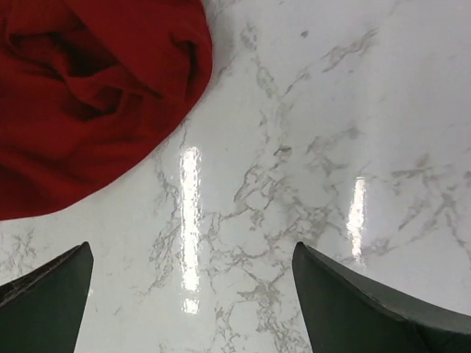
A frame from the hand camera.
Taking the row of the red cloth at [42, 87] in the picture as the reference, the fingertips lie below it.
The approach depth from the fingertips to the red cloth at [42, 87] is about 181 mm.
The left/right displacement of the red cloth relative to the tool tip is 121 mm to the left.
